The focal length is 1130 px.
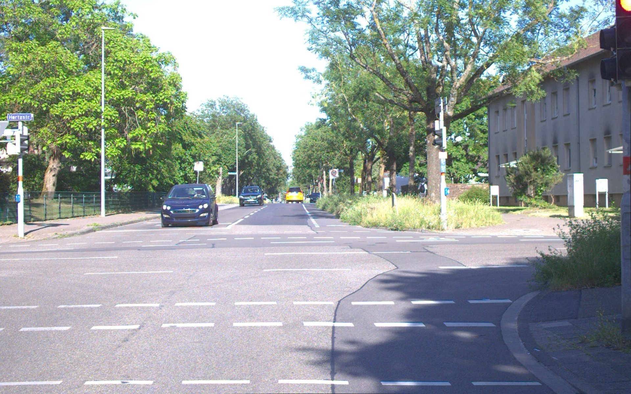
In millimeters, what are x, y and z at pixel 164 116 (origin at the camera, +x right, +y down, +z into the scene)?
(-7004, -3583, 52997)

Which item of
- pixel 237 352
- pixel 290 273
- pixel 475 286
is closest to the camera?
pixel 237 352

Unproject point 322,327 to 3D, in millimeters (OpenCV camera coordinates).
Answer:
(87, 1343, 11300)

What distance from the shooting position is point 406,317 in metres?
12.2

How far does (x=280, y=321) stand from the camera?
38.6 feet

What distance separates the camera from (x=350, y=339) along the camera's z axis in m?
10.5

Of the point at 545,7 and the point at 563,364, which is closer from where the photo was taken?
the point at 563,364

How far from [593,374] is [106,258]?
14888 mm

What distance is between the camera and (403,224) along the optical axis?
1329 inches

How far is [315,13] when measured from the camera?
38662 mm

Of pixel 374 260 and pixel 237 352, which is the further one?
pixel 374 260

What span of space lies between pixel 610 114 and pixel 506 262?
34000 millimetres

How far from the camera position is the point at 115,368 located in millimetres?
9075

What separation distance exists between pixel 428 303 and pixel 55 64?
4396 centimetres

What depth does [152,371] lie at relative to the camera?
29.0 feet

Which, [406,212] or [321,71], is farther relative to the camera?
[321,71]

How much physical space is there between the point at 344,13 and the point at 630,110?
1694 centimetres

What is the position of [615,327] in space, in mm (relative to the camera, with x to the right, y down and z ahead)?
(2738, 1210, 10201)

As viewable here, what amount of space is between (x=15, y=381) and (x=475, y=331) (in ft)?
15.5

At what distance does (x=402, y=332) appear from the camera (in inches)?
432

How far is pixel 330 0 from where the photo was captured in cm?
3876

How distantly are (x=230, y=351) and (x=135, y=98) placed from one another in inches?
1799

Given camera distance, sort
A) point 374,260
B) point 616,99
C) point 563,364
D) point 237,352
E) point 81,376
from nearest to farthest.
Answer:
point 81,376 → point 563,364 → point 237,352 → point 374,260 → point 616,99
